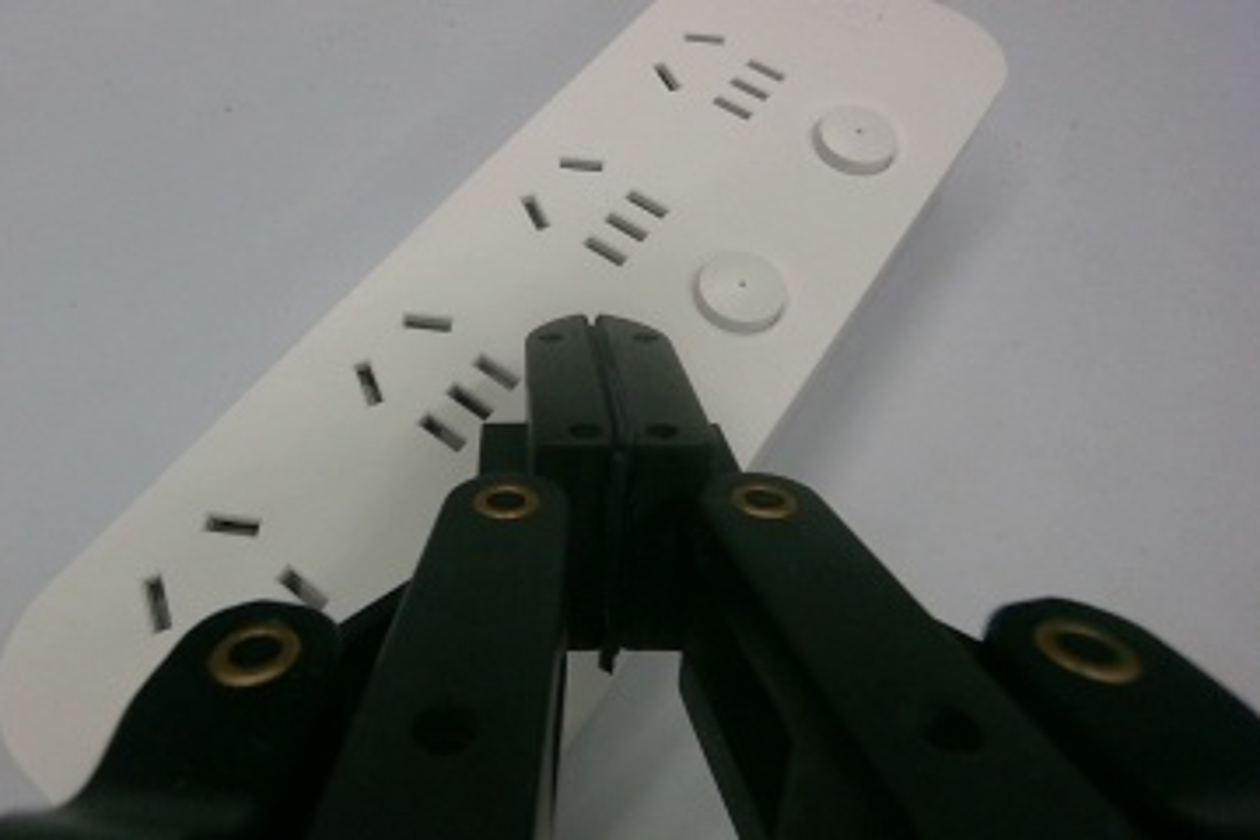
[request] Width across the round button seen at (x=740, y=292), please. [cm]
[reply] 1.5
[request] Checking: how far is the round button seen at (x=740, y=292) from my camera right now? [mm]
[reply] 126
